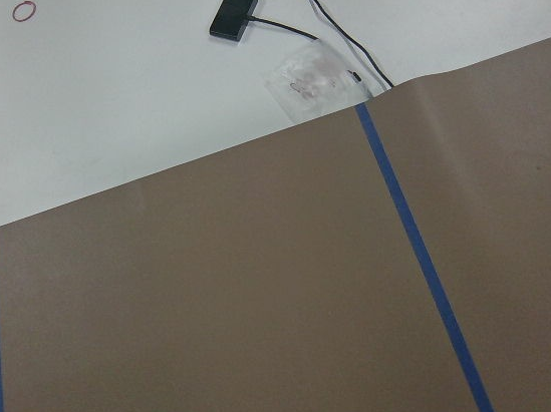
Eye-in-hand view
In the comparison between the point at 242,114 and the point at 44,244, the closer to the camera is the point at 44,244.
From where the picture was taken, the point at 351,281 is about 40.4cm away.
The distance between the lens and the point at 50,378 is 41.9cm.
